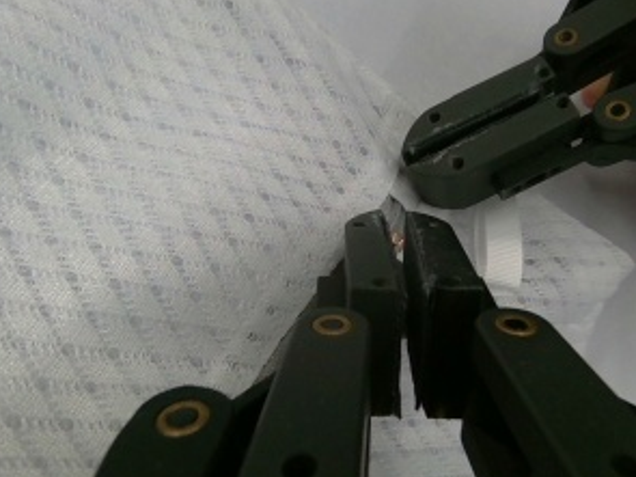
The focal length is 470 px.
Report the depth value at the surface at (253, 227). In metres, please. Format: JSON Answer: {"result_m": 0.112}
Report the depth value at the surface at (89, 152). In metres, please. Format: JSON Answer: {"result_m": 0.104}
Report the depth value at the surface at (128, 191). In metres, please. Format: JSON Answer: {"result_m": 0.105}
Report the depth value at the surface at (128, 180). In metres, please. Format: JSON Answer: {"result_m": 0.105}
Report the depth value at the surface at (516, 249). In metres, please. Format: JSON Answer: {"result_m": 0.128}
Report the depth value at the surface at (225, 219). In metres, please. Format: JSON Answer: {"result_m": 0.110}
